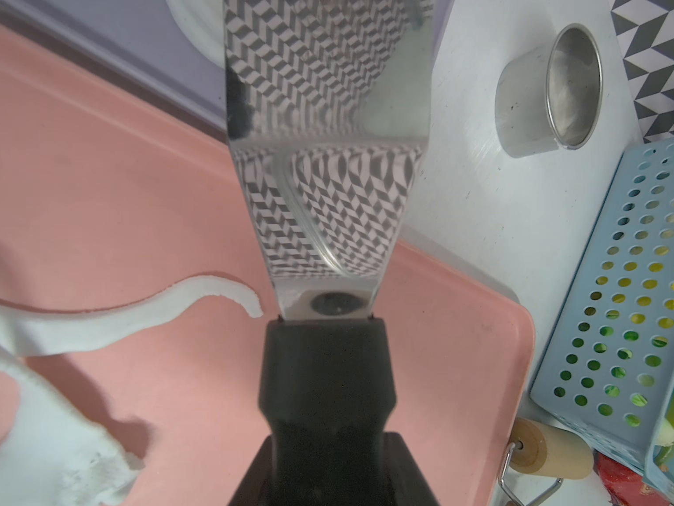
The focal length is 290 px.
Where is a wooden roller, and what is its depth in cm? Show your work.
Position in the image: (555, 453)
Endpoints: (544, 475), (557, 428)
Span in pixels = √((557 − 544)² + (475 − 428)²) = 49 px
Physical span ≈ 3.6 cm
Depth = focal length × physical span / span in pixels = 290 × 3.6 / 49 = 21.3 cm
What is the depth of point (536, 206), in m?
0.263
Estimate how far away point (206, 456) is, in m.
0.149
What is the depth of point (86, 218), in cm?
11.8
